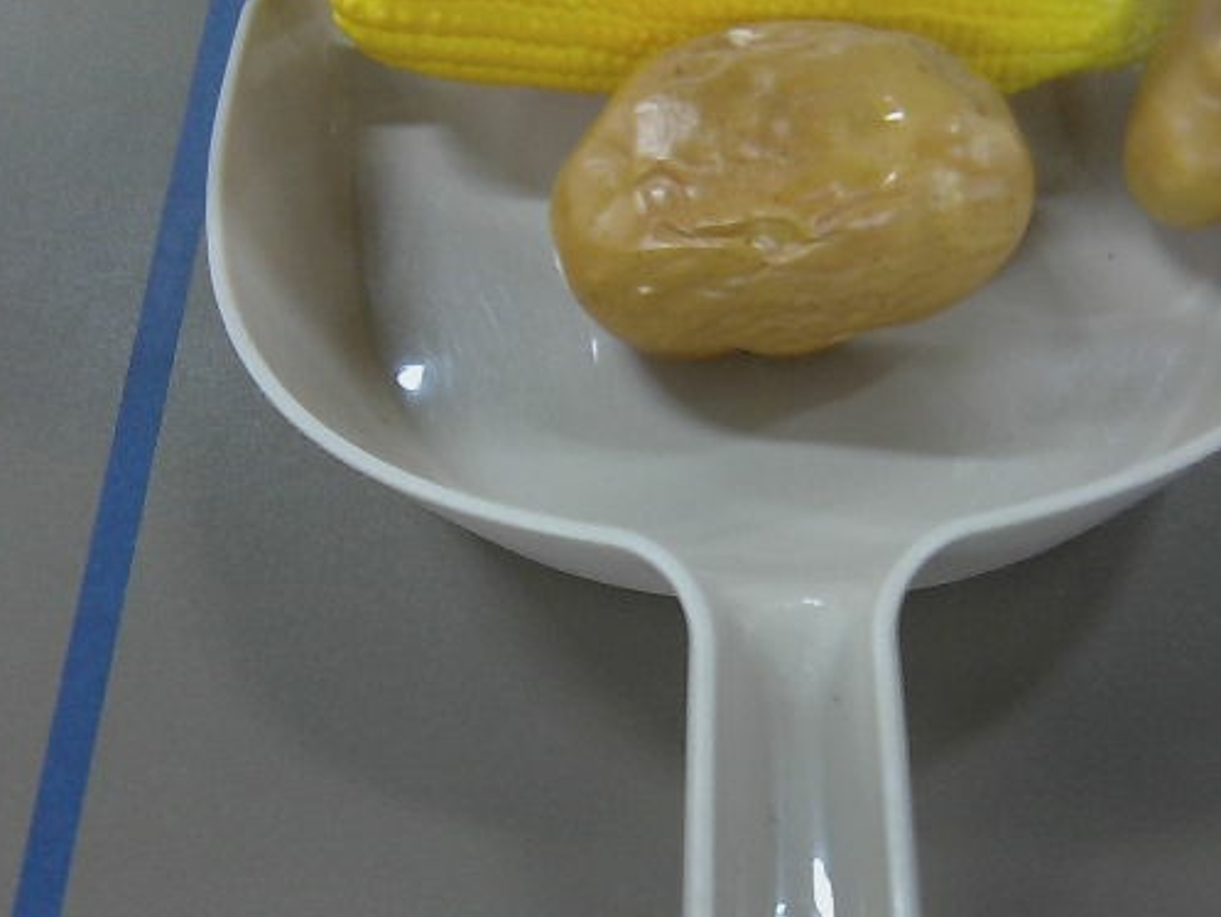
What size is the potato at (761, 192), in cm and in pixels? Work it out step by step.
Real size ≈ 8.6 cm
Edges: (561, 254), (1011, 116)
Size in the image = √((1011 − 561)² + (254 − 116)²) = 471 px
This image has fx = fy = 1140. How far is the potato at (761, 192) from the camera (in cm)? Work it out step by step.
Distance = focal length × real size ÷ size in the image = 1140 × 8.6 ÷ 471 = 20.8 cm
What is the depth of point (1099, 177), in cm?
25.1
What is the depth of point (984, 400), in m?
0.239
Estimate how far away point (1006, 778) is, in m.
0.222
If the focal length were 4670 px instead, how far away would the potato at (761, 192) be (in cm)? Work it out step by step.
Distance = focal length × real size ÷ size in the image = 4670 × 8.6 ÷ 471 = 85.3 cm
